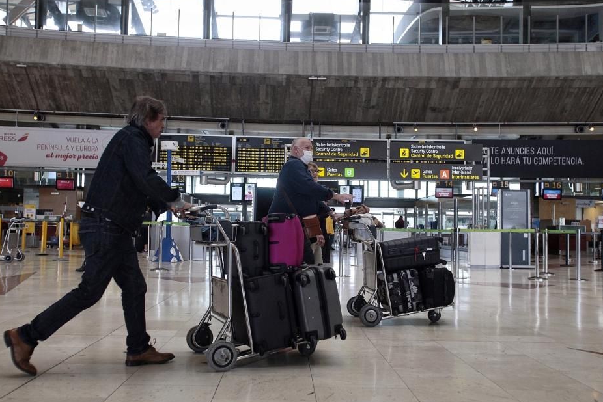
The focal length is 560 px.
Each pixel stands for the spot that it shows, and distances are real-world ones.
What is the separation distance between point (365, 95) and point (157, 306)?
1252 centimetres

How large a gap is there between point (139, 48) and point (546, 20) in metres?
12.1

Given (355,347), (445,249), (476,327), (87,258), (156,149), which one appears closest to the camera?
(87,258)

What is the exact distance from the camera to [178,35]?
16752 millimetres

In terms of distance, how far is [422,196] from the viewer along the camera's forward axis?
31.3 m

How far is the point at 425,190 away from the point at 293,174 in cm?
2695

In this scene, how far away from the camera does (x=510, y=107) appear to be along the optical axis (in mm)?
17506

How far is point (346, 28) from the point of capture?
17074 mm

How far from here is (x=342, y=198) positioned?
4941 mm

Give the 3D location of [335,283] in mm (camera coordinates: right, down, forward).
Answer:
(234, 578, 3910)

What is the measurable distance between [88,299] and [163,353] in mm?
610

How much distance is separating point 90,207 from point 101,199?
0.26 ft

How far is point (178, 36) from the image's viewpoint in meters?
16.8

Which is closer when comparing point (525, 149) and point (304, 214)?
point (304, 214)

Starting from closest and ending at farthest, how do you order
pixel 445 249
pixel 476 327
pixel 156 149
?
1. pixel 476 327
2. pixel 156 149
3. pixel 445 249

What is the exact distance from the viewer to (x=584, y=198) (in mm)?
28311

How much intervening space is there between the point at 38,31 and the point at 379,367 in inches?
640

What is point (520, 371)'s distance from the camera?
3.47 metres

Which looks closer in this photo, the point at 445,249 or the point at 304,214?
the point at 304,214

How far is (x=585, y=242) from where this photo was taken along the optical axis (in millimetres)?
27438

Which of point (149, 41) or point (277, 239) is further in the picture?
point (149, 41)

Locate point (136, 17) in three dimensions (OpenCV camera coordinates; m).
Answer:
(-4.91, -5.46, 16.72)

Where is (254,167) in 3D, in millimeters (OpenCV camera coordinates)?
(-1271, -915, 15337)
